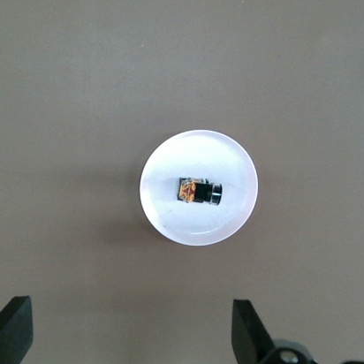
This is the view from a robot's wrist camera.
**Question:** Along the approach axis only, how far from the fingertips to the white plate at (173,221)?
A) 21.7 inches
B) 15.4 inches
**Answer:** B)

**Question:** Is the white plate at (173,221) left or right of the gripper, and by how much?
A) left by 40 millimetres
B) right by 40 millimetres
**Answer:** B)

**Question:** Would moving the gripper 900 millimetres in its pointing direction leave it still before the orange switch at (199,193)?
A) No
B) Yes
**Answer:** A)

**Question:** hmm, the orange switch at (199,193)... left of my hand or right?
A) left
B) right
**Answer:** B)

